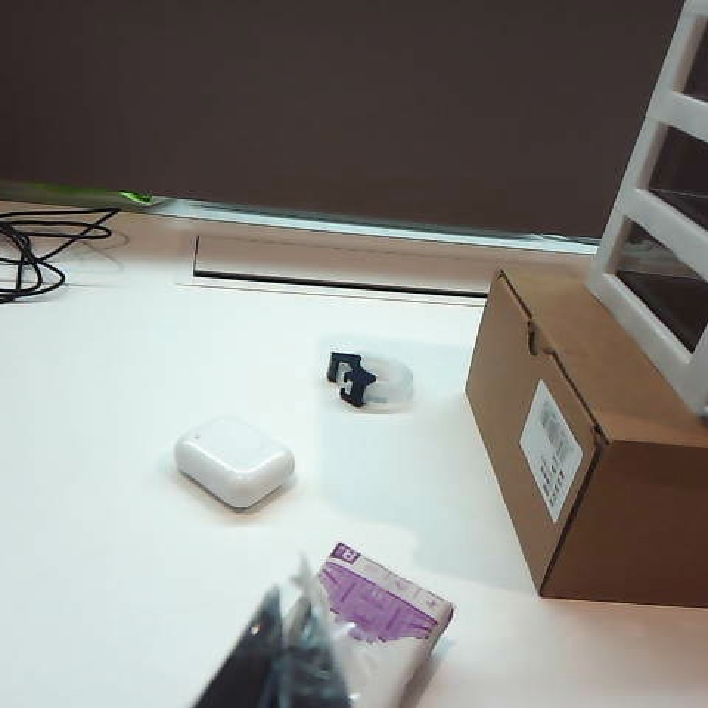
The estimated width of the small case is 54 millimeters.
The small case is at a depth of 323 millimeters.
